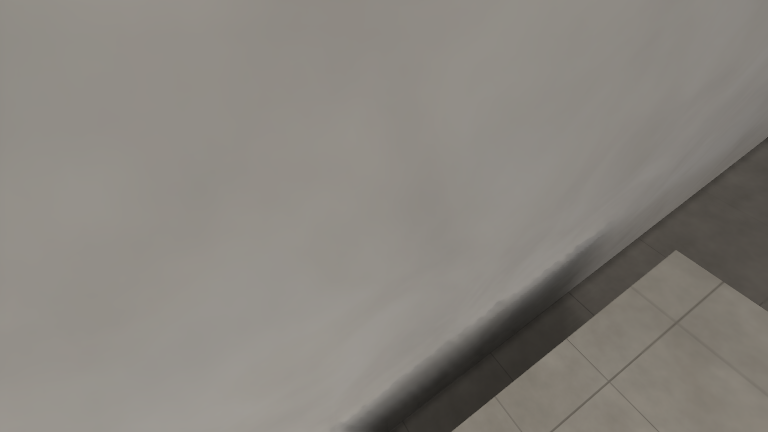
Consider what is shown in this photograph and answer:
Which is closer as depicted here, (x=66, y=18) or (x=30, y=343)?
(x=66, y=18)

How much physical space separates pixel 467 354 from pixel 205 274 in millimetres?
1385

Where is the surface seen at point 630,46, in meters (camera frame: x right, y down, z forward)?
(0.356, -0.245, 0.469)

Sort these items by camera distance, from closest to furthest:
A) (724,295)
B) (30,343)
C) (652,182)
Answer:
(30,343)
(724,295)
(652,182)

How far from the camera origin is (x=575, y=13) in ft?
1.179

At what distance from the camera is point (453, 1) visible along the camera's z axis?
0.269m

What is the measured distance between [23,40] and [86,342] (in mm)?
260

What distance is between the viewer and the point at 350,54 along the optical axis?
25.1 centimetres

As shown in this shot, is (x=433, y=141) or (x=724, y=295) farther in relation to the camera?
(x=724, y=295)

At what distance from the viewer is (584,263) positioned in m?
1.557

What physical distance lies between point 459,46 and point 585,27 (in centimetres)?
19.8

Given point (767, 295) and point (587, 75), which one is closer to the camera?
point (587, 75)

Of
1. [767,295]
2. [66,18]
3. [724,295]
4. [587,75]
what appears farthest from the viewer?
[767,295]

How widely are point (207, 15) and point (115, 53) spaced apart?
0.176 ft

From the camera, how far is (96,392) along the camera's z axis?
34.4 cm

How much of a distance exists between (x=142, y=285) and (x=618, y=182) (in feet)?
3.599

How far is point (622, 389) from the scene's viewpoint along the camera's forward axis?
94.9 centimetres

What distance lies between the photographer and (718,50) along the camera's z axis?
668mm

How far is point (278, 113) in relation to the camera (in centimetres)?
25.1

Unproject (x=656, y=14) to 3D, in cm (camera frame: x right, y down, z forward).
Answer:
(37.8, -27.9, 45.1)

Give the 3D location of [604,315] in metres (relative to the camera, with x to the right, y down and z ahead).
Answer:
(0.726, 0.327, 1.069)

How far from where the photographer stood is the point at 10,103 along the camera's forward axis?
170mm

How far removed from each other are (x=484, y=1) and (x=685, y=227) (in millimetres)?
2505
